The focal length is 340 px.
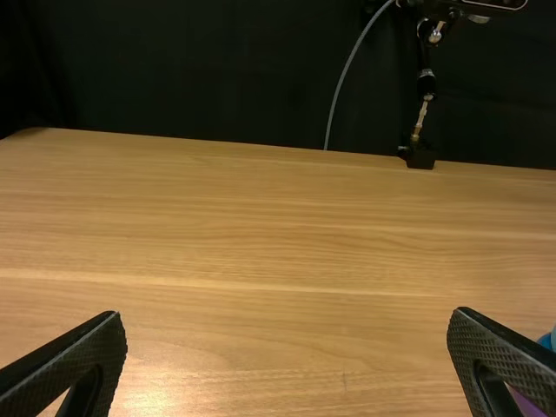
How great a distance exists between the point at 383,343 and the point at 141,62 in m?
0.62

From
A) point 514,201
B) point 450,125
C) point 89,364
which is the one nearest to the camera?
point 89,364

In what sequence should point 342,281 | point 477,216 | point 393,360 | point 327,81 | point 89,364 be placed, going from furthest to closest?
1. point 327,81
2. point 477,216
3. point 342,281
4. point 393,360
5. point 89,364

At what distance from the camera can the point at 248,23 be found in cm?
60.6

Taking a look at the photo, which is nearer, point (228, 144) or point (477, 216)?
point (477, 216)

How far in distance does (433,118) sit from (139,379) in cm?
71.3

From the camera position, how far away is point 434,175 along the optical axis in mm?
574

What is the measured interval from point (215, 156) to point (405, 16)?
421 mm

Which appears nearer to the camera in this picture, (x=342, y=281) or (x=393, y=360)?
(x=393, y=360)

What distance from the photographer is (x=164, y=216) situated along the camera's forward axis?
390 millimetres

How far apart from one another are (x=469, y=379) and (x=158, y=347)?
0.23 metres

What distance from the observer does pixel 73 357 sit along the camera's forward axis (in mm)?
64

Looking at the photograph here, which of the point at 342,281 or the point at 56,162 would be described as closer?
the point at 342,281

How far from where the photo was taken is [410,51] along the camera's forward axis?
2.065 ft

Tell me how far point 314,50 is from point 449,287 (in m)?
0.49

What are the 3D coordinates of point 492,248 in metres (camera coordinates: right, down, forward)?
(0.251, 0.050, 0.400)

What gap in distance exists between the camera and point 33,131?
56.2 centimetres

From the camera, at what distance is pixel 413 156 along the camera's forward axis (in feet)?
1.91

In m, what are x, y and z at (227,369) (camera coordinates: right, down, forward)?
(-0.038, 0.115, 0.238)

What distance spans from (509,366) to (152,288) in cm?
28.3

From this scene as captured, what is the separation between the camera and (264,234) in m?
0.38

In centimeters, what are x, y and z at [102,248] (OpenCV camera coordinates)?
(-17.6, 4.2, 33.3)

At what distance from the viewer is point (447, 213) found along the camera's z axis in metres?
0.46
